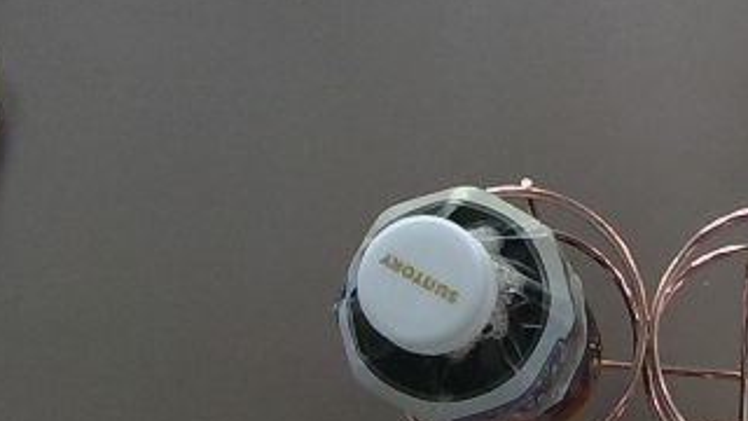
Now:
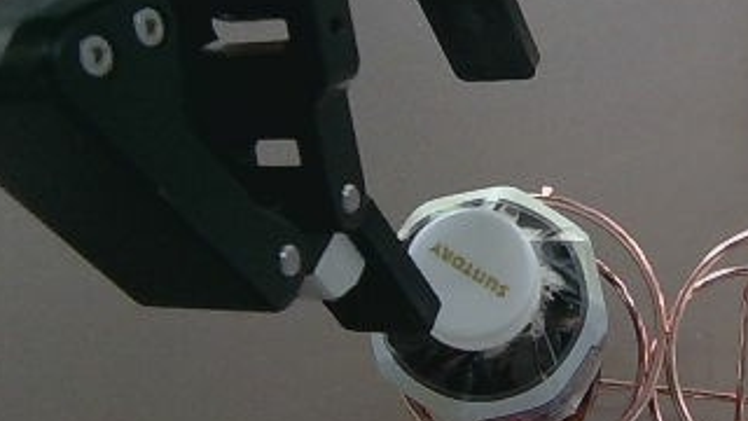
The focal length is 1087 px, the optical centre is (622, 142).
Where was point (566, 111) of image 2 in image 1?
[592, 77]
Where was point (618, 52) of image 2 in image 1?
[640, 26]
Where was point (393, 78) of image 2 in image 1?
[435, 43]
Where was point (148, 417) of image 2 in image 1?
[211, 336]
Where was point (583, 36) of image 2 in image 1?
[608, 10]
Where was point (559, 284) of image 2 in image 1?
moved
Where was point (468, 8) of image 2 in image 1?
moved
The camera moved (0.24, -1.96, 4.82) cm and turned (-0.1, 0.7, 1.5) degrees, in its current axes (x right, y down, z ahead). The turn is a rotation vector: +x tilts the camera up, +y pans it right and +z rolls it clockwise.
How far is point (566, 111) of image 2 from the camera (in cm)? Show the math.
Match in image 1: (592, 77)
Lens distortion: small
Without the rotation = (592, 77) rotated by (0.1, -0.7, -1.5) degrees = (577, 76)
Disparity in y = 76 - 111 = -35 px
Pixels from centre = 76 - 142 = -66 px
Depth = (focal length × move down - pixels from centre × move ahead) / disparity = (1087 × (-1.96) - (-66) × 4.82) / (-35) = (-2130.52 - (-318.12)) / (-35) = -1812.4 / (-35) = 51.8 cm
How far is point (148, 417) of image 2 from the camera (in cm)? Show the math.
Match in image 1: (211, 336)
Lens distortion: small
Without the rotation = (211, 336) rotated by (0.1, -0.7, -1.5) degrees = (201, 346)
Disparity in y = 346 - 417 = -71 px
Pixels from centre = 346 - 142 = 204 px
Depth = (focal length × move down - pixels from centre × move ahead) / disparity = (1087 × (-1.96) - 204 × 4.82) / (-71) = (-2130.52 - 983.28) / (-71) = -3113.8 / (-71) = 43.9 cm
